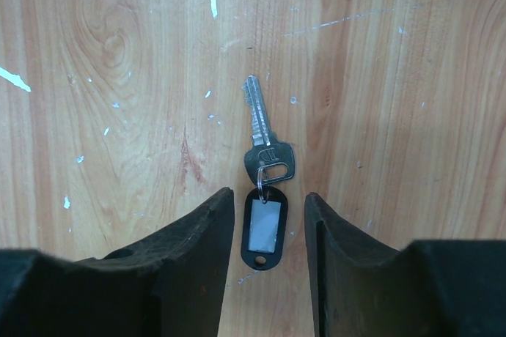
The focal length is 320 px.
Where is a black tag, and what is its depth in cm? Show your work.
Location: (263, 230)
Edges: (243, 226), (284, 230)
Span in pixels = √((284 - 243)² + (230 - 226)²) = 41 px
Physical span ≈ 2.2 cm
Distance = focal length × physical span / span in pixels = 320 × 2.2 / 41 = 17.2 cm
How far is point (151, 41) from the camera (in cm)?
14.3
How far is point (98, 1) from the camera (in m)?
0.14
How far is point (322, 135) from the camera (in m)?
0.15
